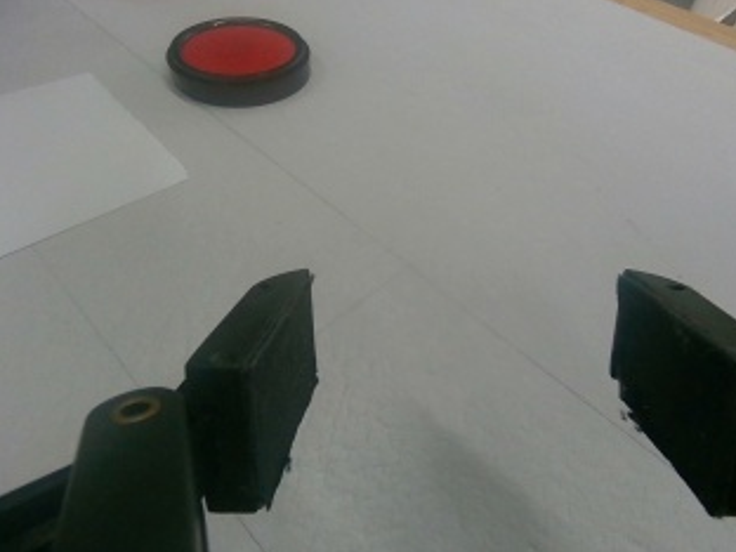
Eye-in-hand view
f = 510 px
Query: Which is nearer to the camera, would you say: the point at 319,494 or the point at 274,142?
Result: The point at 319,494.
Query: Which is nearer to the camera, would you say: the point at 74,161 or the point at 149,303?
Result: The point at 149,303.
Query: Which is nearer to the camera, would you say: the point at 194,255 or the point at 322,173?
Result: The point at 194,255.
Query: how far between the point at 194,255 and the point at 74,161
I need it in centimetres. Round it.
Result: 8 centimetres.
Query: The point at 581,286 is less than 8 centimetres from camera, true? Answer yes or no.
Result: No.
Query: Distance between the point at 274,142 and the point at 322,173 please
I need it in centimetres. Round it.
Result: 3 centimetres.
